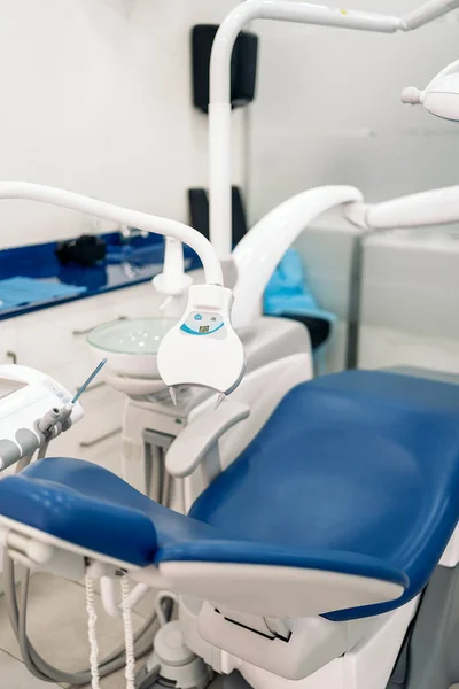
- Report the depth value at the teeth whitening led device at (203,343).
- 1.93 meters
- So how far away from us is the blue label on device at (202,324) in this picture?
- 1.95 meters
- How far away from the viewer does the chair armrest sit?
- 2.20 meters
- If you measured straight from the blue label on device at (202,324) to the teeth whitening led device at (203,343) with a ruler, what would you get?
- 0.04 meters
